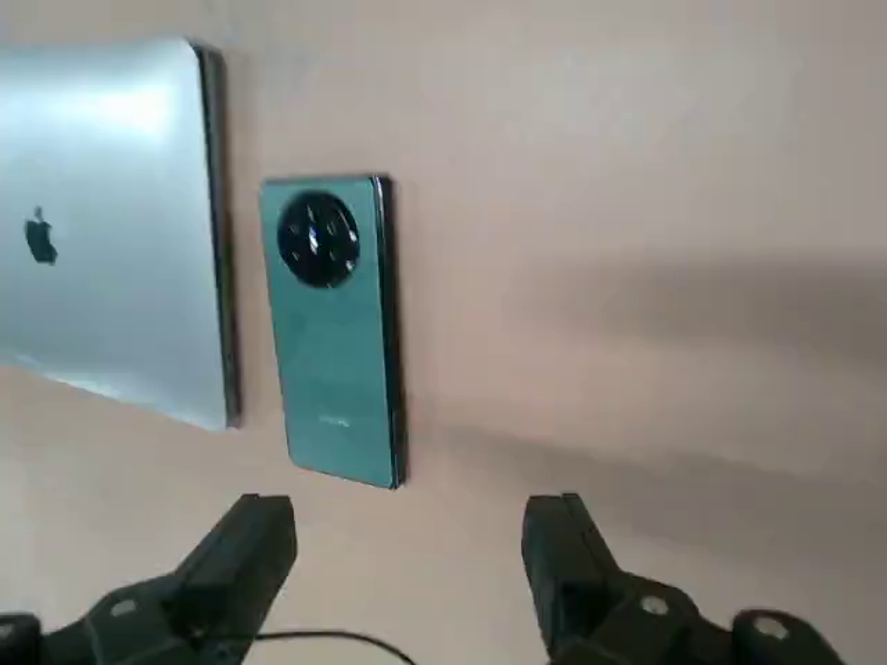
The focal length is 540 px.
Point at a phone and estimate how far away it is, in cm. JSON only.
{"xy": [333, 333], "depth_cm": 25.9}
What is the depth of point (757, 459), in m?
0.202
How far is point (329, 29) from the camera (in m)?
0.230
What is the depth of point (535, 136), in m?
0.206
